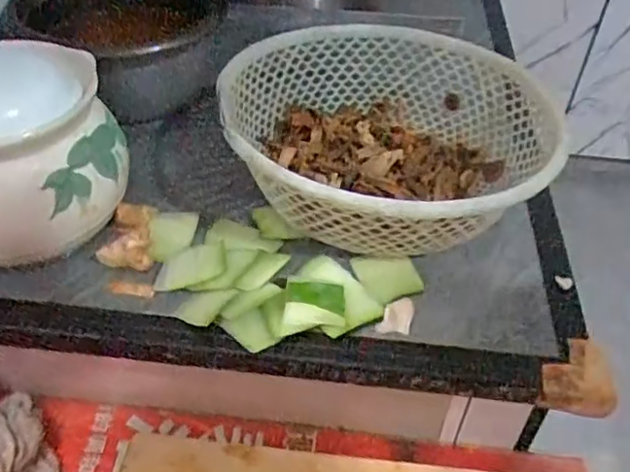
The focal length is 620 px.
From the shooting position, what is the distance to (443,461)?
1.740 ft

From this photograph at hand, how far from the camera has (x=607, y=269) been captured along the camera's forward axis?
6.116ft

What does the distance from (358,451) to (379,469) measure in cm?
3.7

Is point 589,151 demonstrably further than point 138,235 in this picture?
Yes

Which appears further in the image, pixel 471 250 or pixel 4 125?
pixel 471 250

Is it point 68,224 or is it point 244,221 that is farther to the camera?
point 244,221

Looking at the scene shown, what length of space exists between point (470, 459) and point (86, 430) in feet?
1.106

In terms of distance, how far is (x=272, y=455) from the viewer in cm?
50.1

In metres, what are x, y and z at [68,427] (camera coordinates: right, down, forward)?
(-0.218, 0.170, 0.543)

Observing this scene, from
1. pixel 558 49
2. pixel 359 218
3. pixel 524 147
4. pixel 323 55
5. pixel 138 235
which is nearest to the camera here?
pixel 359 218

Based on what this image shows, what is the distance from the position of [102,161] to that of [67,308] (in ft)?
0.387

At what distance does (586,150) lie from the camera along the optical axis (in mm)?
1960

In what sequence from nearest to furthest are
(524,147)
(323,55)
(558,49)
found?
(524,147) → (323,55) → (558,49)

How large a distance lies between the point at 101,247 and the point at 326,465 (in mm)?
253

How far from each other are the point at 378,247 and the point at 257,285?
0.099m

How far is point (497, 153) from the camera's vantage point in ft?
1.929

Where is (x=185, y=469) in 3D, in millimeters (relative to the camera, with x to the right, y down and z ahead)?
(-103, 186, 490)

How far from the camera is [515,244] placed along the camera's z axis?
1.728 feet

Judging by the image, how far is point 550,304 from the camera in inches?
19.41

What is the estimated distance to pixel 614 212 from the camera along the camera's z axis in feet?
6.349

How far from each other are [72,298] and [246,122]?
0.218m

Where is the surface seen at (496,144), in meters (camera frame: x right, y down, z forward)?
(0.175, -0.088, 0.592)

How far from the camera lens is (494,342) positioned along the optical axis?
0.456 metres
